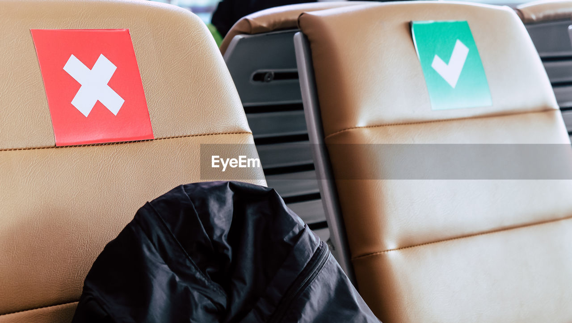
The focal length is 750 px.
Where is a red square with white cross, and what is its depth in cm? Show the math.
Position in the image: (93, 85)
Opposite edges: (58, 29), (126, 140)
Size in the image = sqrt((126 - 58)**2 + (140 - 29)**2) = 130 px
Actual size ~ 23.4 cm
Distance = focal length * actual size / size in the image = 750 * 23.4 / 130 = 135.0 cm
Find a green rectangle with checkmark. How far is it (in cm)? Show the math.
Position in the image: (450, 65)
Opposite edges: (429, 21), (472, 107)
Size in the image = sqrt((472 - 429)**2 + (107 - 21)**2) = 96 px
Actual size ~ 20.7 cm
Distance = focal length * actual size / size in the image = 750 * 20.7 / 96 = 161.7 cm
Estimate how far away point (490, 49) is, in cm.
166.8
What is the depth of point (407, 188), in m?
1.503
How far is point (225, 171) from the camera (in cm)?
139.7
